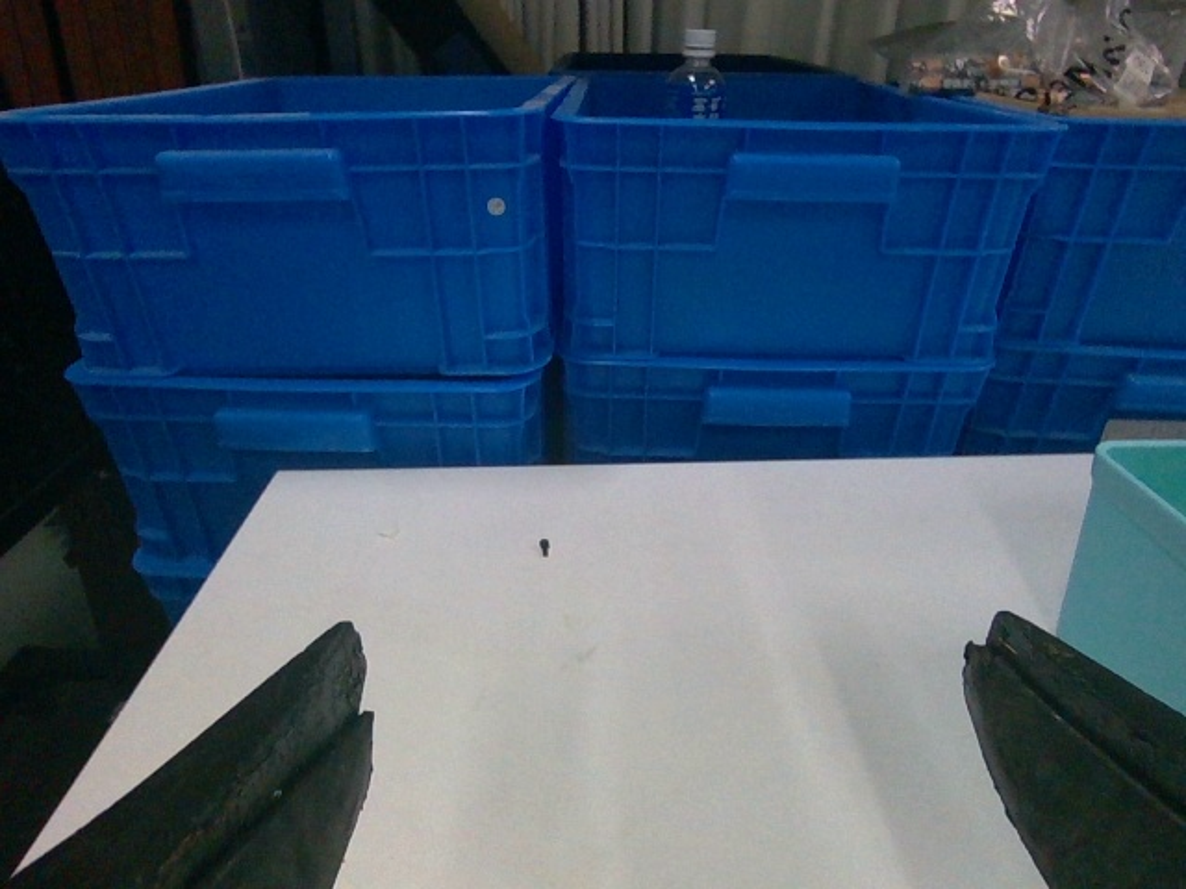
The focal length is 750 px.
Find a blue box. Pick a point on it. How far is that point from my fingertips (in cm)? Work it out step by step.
Where the fingertips would meet: at (678, 635), depth: about 10.0 cm
Blue box: at (632, 408), depth: about 54.3 cm
Forward = object depth - fingertip depth = 54.3 - 10.0 = 44.3 cm
Right of the fingertips: about 0.5 cm
Down from the fingertips: about -6.5 cm
Distance = sqrt(forward^2 + right^2 + down^2) = sqrt(44.3^2 + 0.5^2 + (-6.5)^2) = 44.8 cm
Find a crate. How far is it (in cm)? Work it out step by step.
Location: (302, 226)
Edges: (41, 226), (545, 226)
Span in the image = 545 - 41 = 504 px
True span: about 29.9 cm
Distance from the camera = focal length * true span / span in the image = 750 * 29.9 / 504 = 44.5 cm
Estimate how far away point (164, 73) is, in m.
0.90
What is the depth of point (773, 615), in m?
0.38
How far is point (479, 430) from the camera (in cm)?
49.9
